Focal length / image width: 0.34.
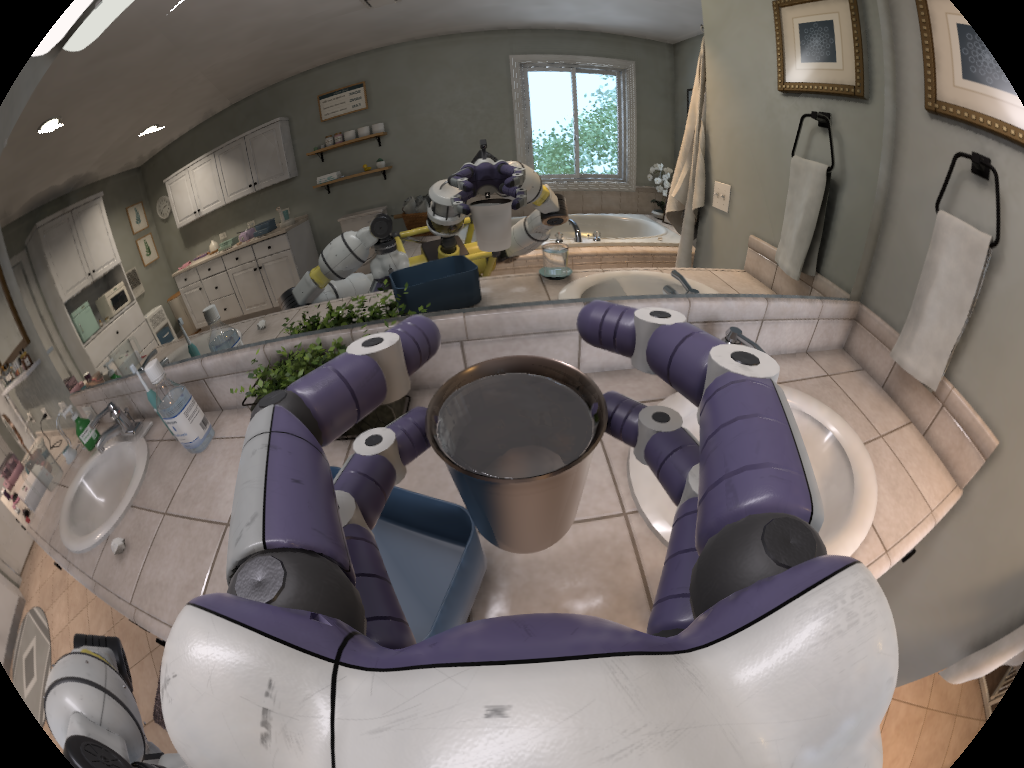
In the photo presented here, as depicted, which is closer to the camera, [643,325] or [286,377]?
[643,325]

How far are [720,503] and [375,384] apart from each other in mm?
128

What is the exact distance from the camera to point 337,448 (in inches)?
21.16

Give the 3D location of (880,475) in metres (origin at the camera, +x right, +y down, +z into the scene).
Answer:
(0.664, 0.165, 0.364)

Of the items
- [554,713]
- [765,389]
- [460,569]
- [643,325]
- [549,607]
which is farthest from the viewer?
[549,607]

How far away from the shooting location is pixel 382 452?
0.573 ft

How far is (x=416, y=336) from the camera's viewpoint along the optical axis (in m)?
0.166

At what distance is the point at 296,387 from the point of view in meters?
0.114

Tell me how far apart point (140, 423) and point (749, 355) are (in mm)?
1209

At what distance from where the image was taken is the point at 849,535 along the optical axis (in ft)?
0.984

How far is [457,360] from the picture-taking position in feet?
2.002

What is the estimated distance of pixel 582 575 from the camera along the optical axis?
35.8 centimetres

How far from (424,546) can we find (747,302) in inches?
27.39

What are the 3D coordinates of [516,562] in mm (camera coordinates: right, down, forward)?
(5, 211, 379)

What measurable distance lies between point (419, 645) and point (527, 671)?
0.019m

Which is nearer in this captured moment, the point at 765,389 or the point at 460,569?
the point at 765,389

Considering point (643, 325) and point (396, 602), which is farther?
point (643, 325)

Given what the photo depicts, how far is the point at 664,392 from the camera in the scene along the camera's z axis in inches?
23.29

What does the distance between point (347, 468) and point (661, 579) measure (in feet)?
0.502

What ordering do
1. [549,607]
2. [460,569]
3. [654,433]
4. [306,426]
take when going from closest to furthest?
[306,426], [654,433], [460,569], [549,607]

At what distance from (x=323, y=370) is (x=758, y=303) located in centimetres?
73.5

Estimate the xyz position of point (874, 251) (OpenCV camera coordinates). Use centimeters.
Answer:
(90.3, -33.0, 49.0)

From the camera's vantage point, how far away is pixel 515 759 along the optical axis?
0.061 feet
